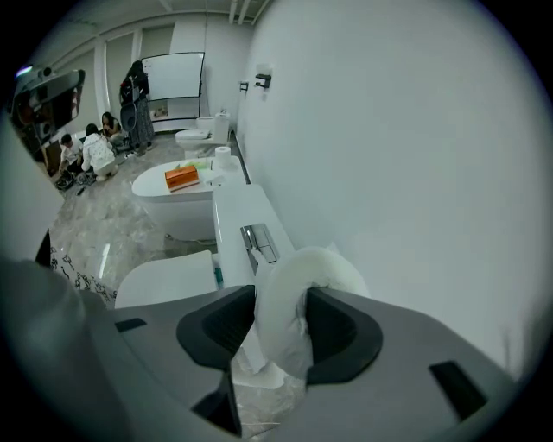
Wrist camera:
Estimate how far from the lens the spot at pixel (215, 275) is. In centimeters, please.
The camera is 41.8 centimeters from the spot at pixel (215, 275).
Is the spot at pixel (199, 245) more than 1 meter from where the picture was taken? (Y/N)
N
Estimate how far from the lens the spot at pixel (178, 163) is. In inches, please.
About 25.3 inches from the camera.
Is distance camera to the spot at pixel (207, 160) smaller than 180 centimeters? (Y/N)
Y
